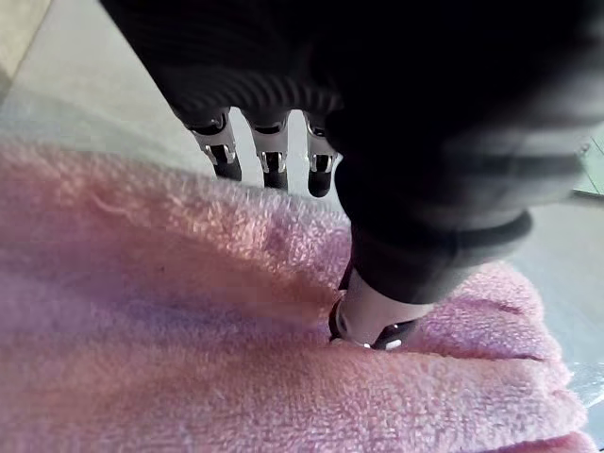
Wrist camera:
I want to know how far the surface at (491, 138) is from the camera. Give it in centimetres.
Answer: About 4.9 centimetres
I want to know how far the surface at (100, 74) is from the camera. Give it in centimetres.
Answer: About 15.7 centimetres
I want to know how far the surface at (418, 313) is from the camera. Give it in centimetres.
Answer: About 8.2 centimetres
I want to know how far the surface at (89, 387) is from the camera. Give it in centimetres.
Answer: About 10.9 centimetres
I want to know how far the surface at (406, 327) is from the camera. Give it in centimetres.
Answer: About 8.7 centimetres
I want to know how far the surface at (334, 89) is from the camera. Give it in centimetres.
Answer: About 6.4 centimetres
